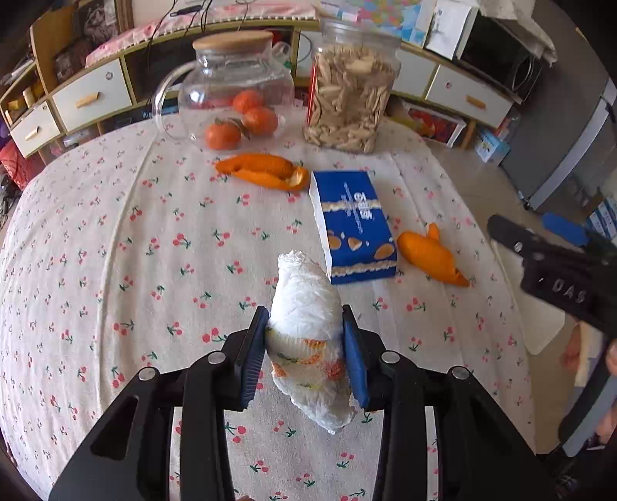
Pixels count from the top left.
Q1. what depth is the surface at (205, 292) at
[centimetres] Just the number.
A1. 16.8

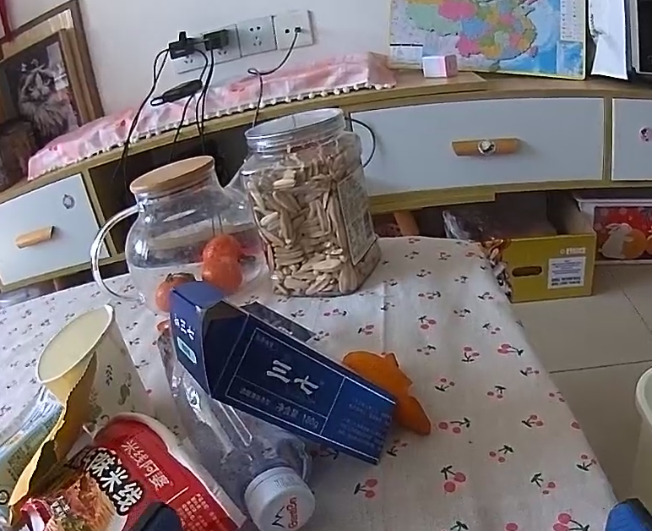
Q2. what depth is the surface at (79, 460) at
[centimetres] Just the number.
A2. 23.8

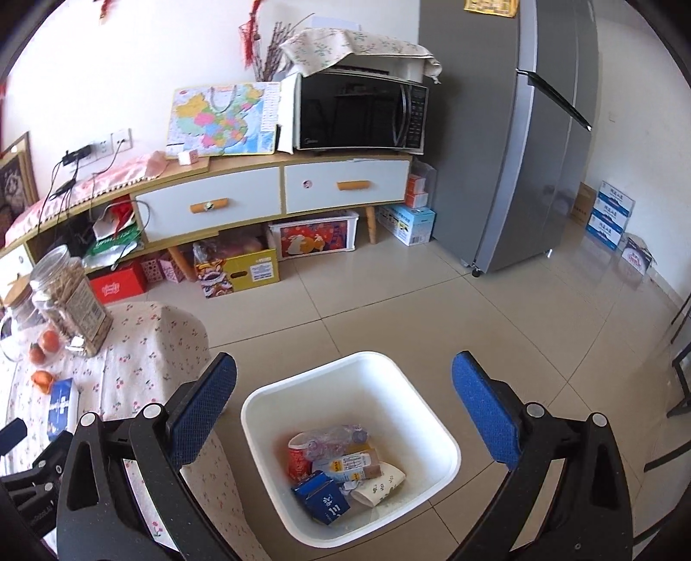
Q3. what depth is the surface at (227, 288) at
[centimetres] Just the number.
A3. 82.6

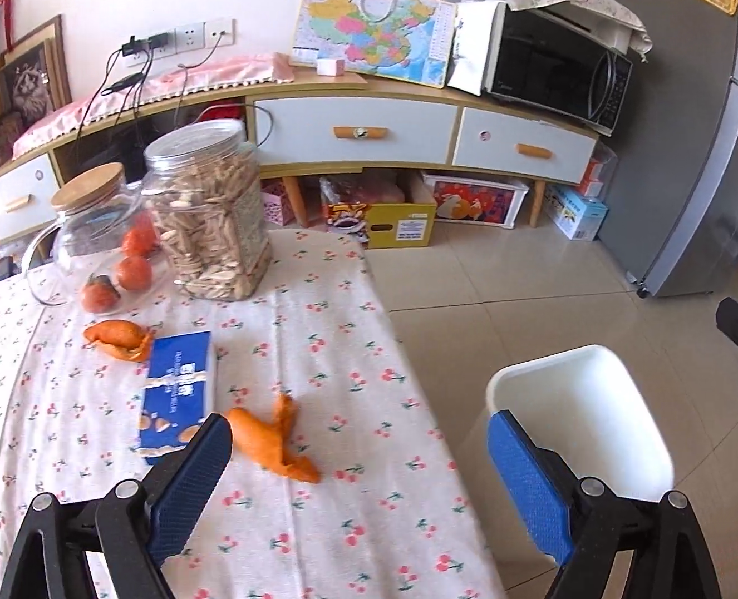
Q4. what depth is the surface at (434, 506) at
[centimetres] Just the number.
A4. 19.8

